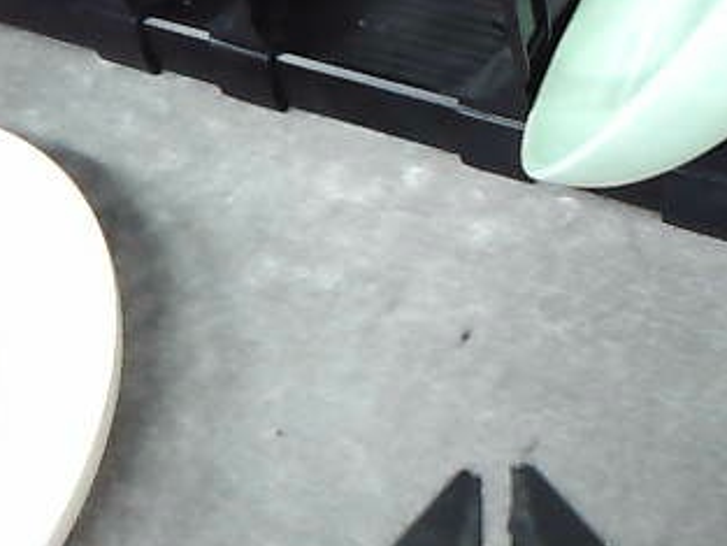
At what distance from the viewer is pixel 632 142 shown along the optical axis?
0.184 metres

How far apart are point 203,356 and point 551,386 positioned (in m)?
0.099

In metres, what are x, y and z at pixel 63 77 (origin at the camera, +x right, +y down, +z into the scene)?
(-0.100, -0.066, 0.370)

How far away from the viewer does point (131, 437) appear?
0.297 meters

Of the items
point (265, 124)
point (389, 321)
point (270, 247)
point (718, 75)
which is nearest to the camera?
point (718, 75)

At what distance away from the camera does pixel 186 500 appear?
0.929 feet

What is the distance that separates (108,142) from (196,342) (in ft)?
0.275

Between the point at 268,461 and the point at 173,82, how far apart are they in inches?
5.47

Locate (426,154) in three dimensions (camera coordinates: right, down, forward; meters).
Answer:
(0.019, -0.035, 0.313)

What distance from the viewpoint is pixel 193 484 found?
0.285 metres

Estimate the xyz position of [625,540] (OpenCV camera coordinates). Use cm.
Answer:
(6.2, 6.3, 24.4)

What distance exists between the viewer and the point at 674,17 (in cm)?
26.9

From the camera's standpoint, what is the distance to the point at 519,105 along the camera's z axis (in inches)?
11.13

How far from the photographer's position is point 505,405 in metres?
0.268

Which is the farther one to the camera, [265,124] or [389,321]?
[265,124]

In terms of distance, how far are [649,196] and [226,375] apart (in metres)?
0.126

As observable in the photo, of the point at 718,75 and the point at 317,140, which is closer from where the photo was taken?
the point at 718,75

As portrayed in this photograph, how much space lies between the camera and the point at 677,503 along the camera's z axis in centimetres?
24.4

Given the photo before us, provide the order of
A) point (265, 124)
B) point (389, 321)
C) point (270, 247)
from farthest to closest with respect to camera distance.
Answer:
point (265, 124)
point (270, 247)
point (389, 321)

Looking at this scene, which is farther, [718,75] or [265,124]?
[265,124]

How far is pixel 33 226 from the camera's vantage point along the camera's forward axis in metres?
0.323

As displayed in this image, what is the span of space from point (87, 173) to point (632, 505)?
0.201m
